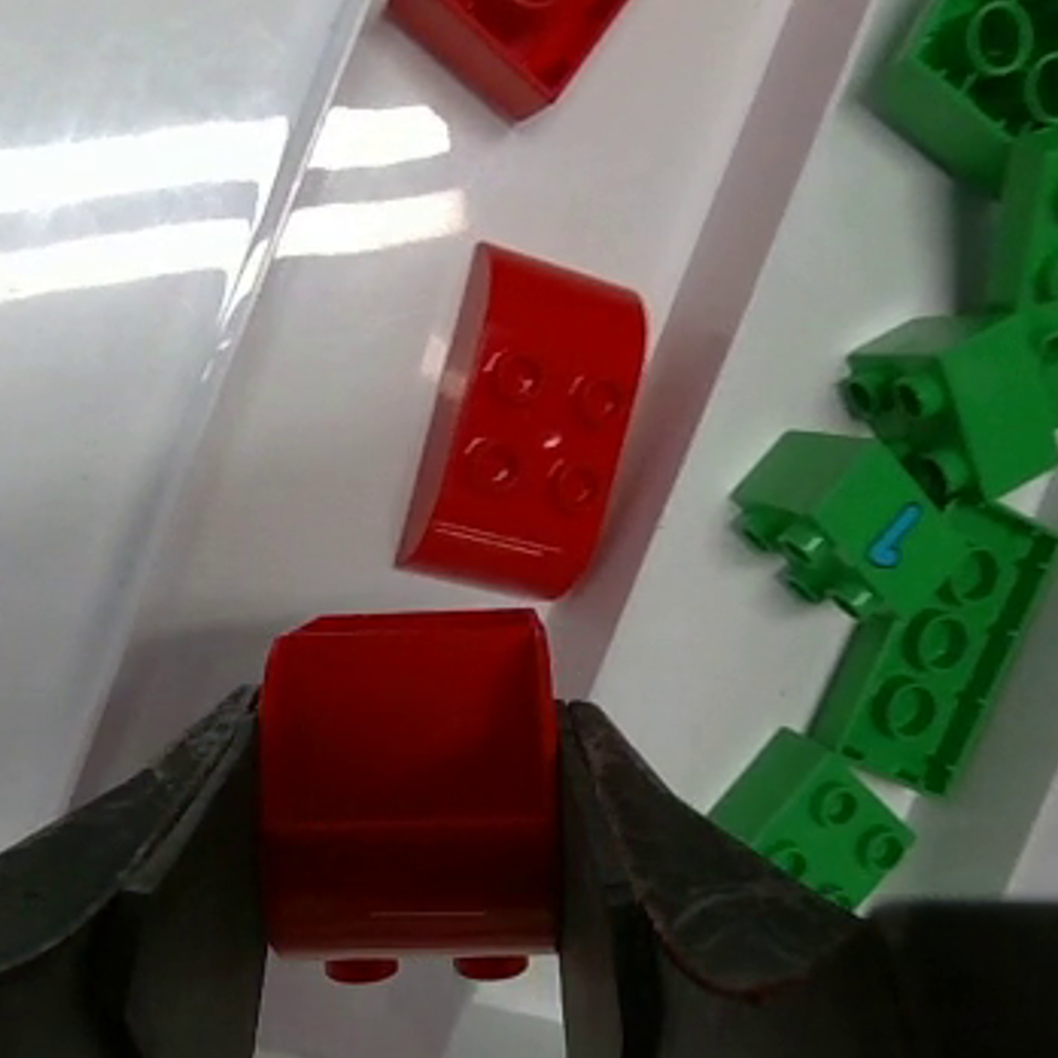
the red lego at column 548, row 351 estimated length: 5.9 centimeters
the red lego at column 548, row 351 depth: 21.3 centimeters
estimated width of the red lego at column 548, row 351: 3.4 centimeters
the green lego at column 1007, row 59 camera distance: 22.6 centimeters
